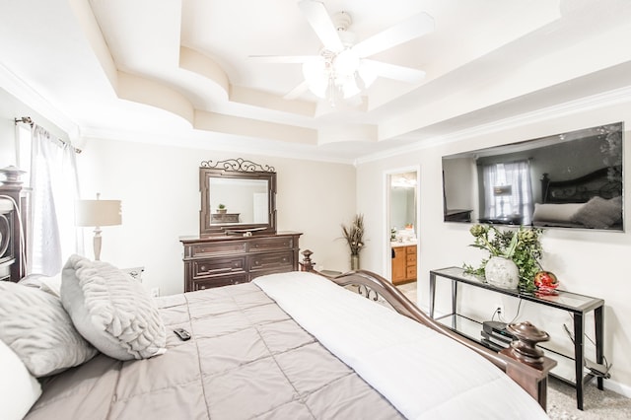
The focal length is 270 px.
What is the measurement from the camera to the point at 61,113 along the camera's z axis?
2465 millimetres

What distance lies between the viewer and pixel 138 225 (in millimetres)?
3246

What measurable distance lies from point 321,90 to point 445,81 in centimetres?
119

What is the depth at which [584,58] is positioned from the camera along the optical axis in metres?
1.79

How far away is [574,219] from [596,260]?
0.36m

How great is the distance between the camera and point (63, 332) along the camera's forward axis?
39.8 inches

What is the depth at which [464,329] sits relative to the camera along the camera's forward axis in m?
2.80

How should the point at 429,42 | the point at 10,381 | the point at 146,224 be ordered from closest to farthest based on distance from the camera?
the point at 10,381 → the point at 429,42 → the point at 146,224

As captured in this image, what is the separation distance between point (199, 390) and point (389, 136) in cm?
315

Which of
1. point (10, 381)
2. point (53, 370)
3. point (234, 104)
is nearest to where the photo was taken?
point (10, 381)

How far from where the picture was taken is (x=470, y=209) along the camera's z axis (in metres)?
2.95

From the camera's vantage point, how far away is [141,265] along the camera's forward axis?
3242 mm

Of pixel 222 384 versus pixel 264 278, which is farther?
pixel 264 278

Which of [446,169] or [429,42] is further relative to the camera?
[446,169]

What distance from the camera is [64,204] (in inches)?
101

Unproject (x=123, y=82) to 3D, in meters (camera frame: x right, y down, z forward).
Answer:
(-1.52, -1.01, 2.14)

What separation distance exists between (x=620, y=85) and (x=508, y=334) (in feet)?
6.91

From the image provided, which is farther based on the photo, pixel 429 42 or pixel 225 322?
pixel 429 42

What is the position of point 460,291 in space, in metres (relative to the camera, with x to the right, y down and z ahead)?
(1.71, 0.96, 3.18)

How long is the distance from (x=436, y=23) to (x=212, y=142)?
2.75 metres

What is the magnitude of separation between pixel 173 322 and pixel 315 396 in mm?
984

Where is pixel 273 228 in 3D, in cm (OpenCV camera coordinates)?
(-61, 27, 394)

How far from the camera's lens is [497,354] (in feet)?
3.76
